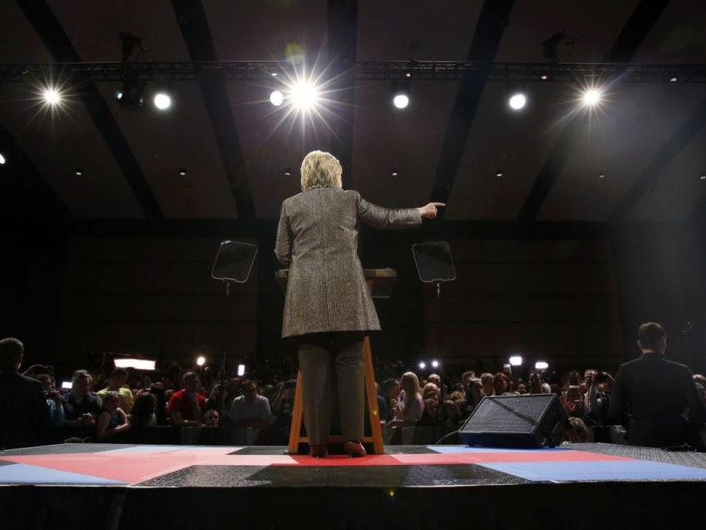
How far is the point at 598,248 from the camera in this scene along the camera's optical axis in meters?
11.8

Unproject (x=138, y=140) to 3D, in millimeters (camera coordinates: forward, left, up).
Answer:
(9215, 3894, 2248)

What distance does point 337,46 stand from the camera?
24.8 feet

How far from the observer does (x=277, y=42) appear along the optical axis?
7.62 meters

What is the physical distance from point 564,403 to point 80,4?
8.25 metres

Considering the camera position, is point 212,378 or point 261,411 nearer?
point 261,411

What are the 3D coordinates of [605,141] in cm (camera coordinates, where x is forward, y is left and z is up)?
(937, -452, 221)

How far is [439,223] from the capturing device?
1141cm

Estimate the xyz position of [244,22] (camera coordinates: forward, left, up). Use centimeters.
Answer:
(729, 155, 346)

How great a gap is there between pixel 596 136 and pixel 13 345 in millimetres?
9236

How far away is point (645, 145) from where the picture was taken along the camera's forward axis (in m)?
9.60

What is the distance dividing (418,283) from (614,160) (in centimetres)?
462

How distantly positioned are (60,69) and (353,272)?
744cm

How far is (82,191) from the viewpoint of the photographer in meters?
10.4

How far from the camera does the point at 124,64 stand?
7.21m

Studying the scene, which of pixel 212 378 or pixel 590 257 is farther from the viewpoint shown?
pixel 590 257

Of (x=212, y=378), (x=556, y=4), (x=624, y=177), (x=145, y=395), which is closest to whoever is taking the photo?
(x=145, y=395)

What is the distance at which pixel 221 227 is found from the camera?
11.4 m

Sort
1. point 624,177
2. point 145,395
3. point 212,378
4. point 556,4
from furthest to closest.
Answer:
point 624,177, point 212,378, point 556,4, point 145,395

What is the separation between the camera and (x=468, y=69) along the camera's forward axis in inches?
301

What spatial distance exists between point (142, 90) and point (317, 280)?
269 inches

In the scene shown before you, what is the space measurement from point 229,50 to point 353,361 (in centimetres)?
699

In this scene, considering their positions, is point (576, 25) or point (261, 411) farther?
point (576, 25)
